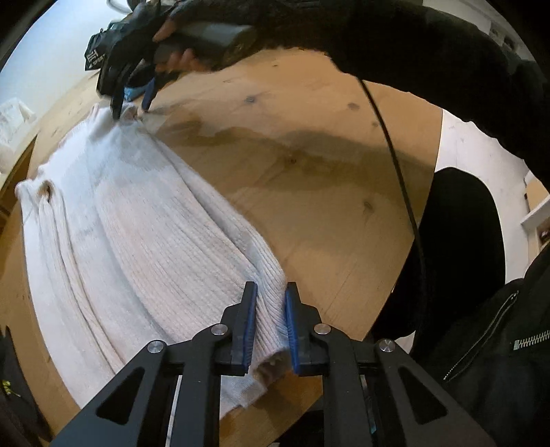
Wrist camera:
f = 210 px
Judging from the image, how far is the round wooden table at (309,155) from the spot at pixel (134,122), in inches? 8.4 inches
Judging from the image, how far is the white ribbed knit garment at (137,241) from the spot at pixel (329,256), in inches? 5.3 inches
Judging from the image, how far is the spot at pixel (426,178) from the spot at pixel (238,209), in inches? 7.1 inches
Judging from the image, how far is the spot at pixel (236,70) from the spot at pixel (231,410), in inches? 16.4 inches
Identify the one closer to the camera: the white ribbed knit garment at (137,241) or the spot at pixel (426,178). the white ribbed knit garment at (137,241)
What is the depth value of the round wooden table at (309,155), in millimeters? 178 millimeters
